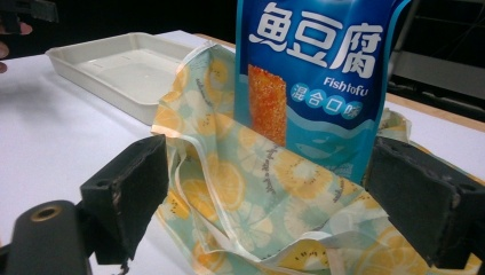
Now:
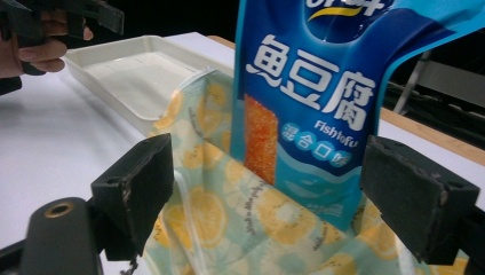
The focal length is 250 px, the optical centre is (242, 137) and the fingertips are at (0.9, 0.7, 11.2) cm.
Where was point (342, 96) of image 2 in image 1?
[349, 50]
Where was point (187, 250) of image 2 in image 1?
[206, 219]
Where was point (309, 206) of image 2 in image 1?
[322, 166]
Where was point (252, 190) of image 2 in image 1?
[267, 153]
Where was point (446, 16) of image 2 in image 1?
out of view
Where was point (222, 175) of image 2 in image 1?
[235, 142]
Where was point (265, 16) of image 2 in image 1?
out of view
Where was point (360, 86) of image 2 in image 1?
[367, 34]
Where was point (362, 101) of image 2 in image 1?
[370, 48]
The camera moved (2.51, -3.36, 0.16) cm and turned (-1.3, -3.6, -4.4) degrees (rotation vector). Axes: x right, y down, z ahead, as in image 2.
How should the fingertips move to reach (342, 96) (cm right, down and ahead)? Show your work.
Match in image 1: (349, 50)
Lens distortion: small
With the camera's turn undone = (349, 50) rotated by (1.3, 3.6, 4.4) degrees = (376, 50)
Disparity in y = 50 - 96 = -46 px
Pixels from centre = 50 - 137 = -87 px
Depth = (focal length * move down - pixels from centre * move ahead) / disparity = (250 * (-3.36) - (-87) * 0.16) / (-46) = (-840 - (-13.92)) / (-46) = -826.08 / (-46) = 18.0 cm
Right of the camera = (x - centre x) * depth / focal length = (342 - 242) * 18.0 / 250 = 7.2 cm
Down from the camera = (y - centre y) * depth / focal length = (96 - 137) * 18.0 / 250 = -3.0 cm
Offset = (right, down, depth) - fingertips = (7.2, -3.0, 18.0) - (0.9, 0.7, 11.2) = (6.3, -3.7, 6.8) cm
Is that point where the fingertips would close? no
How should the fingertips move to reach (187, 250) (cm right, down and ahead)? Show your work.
Match in image 1: (206, 219)
Lens distortion: small
With the camera's turn undone = (206, 219) rotated by (1.3, 3.6, 4.4) degrees = (216, 210)
Disparity in y = 210 - 250 = -40 px
Pixels from centre = 210 - 137 = 73 px
Depth = (focal length * move down - pixels from centre * move ahead) / disparity = (250 * (-3.36) - 73 * 0.16) / (-40) = (-840 - 11.68) / (-40) = -851.68 / (-40) = 21.3 cm
Right of the camera = (x - centre x) * depth / focal length = (187 - 242) * 21.3 / 250 = -4.7 cm
Down from the camera = (y - centre y) * depth / focal length = (250 - 137) * 21.3 / 250 = 9.6 cm
Offset = (right, down, depth) - fingertips = (-4.7, 9.6, 21.3) - (0.9, 0.7, 11.2) = (-5.6, 8.9, 10.1) cm
Is that point where the fingertips would close? no
